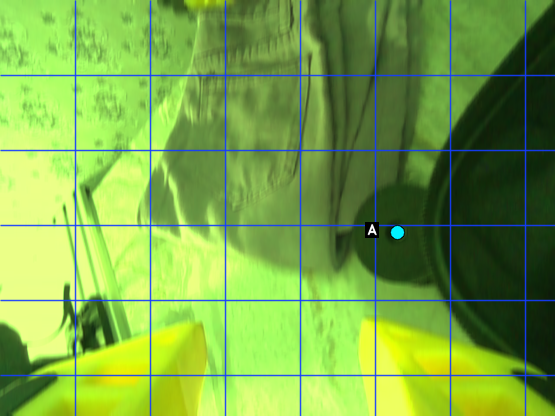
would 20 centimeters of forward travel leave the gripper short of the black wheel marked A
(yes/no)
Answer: no
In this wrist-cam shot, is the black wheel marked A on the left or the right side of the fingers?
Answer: right
